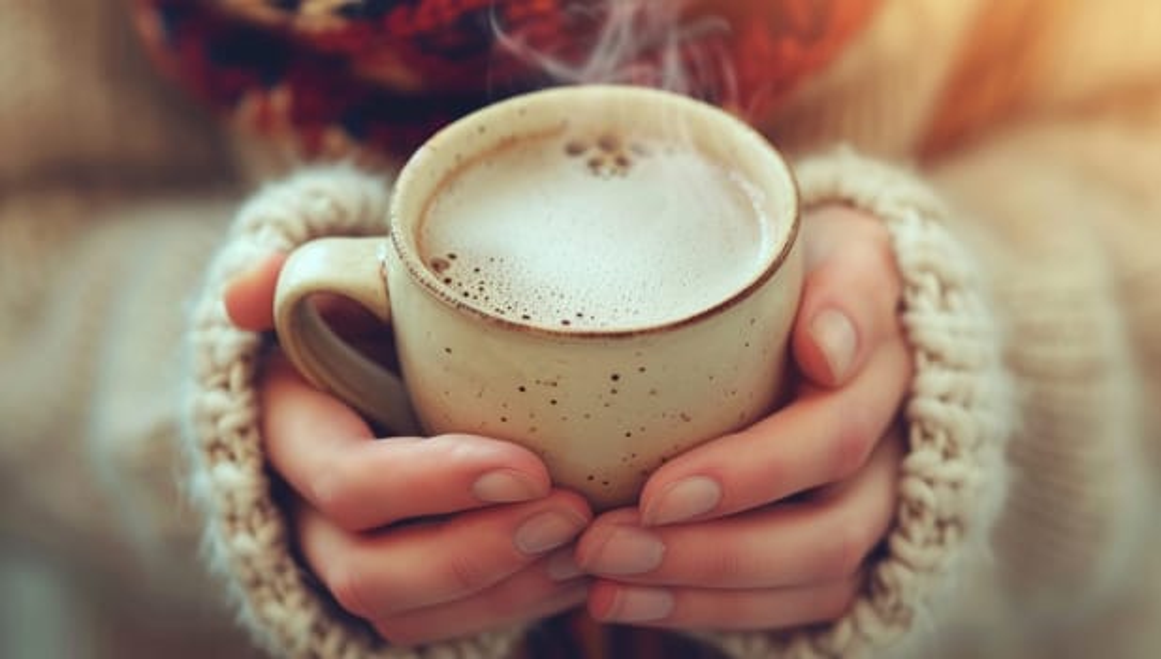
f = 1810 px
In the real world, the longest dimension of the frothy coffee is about 3.2 inches.
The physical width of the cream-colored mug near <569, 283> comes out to 3.6 inches.
